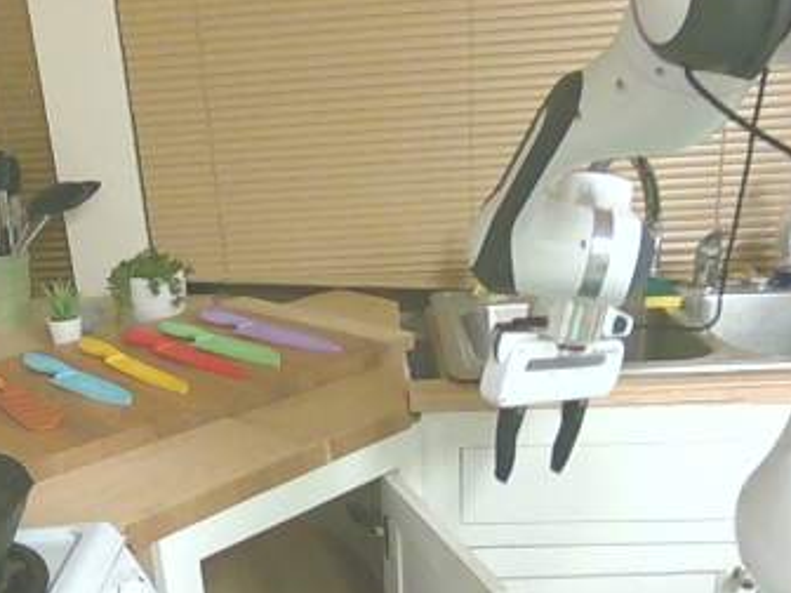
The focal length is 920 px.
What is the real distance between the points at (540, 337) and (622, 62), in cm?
35.8
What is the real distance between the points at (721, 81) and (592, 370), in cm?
44.8
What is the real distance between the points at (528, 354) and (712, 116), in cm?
35.1
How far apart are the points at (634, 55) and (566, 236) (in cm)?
22.6
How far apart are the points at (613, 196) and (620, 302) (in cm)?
11.2
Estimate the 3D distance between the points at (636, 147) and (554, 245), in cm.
16.1
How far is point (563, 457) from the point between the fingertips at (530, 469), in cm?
4.5
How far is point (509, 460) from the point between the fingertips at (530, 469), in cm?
5.8
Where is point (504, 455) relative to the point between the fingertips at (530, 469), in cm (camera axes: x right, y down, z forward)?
-3.9, -1.8, -3.9
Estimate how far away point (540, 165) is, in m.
0.80
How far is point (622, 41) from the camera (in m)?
0.69
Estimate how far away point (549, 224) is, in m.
0.89
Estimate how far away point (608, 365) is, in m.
1.09
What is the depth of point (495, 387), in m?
1.01
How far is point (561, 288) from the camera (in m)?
0.91
